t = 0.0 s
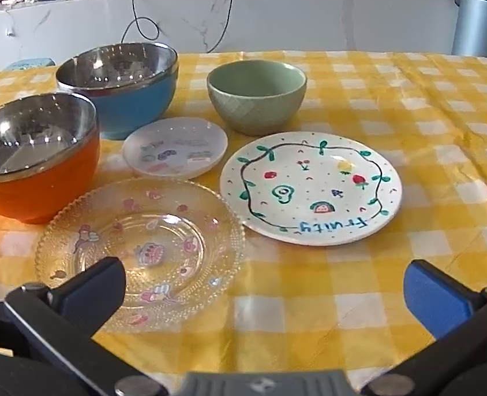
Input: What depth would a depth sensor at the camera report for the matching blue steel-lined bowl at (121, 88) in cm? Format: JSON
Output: {"result_cm": 36.6}
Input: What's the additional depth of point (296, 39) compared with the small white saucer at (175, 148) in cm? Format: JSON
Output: {"result_cm": 117.0}
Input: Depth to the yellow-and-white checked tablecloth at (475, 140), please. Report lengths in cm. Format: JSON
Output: {"result_cm": 41.1}
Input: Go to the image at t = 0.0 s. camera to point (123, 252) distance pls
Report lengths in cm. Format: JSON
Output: {"result_cm": 30.3}
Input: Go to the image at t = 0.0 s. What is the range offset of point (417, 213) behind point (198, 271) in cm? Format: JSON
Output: {"result_cm": 4.4}
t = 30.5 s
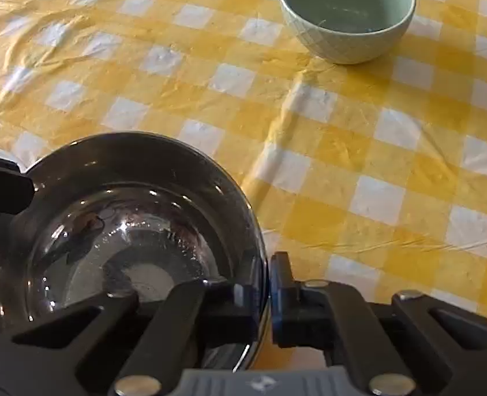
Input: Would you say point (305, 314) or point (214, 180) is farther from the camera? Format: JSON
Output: {"result": "point (214, 180)"}
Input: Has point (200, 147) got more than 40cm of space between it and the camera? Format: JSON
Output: {"result": false}
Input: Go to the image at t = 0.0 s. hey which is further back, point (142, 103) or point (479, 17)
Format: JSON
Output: {"result": "point (479, 17)"}
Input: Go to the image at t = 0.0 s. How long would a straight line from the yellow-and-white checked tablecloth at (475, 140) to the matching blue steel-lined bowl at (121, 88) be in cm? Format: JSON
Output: {"result_cm": 36.2}
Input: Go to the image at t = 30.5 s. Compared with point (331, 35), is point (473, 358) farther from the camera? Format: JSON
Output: {"result": false}
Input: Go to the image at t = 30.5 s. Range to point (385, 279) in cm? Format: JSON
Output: {"result_cm": 24.1}
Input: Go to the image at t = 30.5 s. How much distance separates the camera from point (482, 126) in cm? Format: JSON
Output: {"result_cm": 27.6}
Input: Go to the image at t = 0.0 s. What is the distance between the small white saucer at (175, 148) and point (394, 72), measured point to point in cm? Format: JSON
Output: {"result_cm": 33.6}
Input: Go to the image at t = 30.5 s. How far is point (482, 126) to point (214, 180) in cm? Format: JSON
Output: {"result_cm": 22.1}
